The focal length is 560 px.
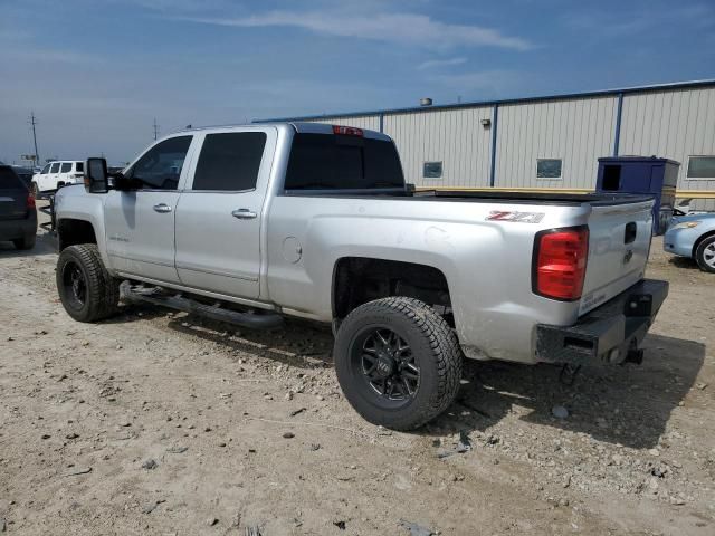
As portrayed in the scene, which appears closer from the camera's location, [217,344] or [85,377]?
[85,377]

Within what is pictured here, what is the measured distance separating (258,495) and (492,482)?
4.04 feet

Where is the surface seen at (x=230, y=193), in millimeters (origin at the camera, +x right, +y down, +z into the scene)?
(-982, -575, 4309)

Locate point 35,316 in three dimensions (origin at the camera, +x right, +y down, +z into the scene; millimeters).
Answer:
(-3554, 536, 6137)

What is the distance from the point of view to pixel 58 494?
9.23 ft

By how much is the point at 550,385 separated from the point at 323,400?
67.6 inches

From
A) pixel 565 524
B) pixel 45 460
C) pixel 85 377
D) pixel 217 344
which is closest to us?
pixel 565 524

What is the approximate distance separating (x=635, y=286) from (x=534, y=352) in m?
1.37

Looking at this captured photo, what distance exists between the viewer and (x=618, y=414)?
375 centimetres

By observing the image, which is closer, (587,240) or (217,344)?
(587,240)

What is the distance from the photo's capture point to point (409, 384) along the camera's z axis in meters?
3.52

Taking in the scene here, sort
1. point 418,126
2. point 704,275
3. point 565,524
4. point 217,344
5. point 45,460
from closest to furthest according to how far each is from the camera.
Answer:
point 565,524 < point 45,460 < point 217,344 < point 704,275 < point 418,126

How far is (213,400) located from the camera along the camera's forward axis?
3.96 metres

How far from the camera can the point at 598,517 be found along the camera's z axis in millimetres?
2678

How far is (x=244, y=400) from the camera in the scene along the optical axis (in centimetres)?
397

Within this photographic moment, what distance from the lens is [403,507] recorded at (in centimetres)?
274

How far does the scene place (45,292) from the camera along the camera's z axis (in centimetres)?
743

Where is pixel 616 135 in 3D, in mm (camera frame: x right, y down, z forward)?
(7609, -3895, 16375)

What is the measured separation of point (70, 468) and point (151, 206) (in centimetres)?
251

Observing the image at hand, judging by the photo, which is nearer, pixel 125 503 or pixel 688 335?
pixel 125 503

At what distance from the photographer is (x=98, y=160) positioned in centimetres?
513

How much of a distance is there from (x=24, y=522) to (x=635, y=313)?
3.65 metres

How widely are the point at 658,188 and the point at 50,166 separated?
26.5 metres
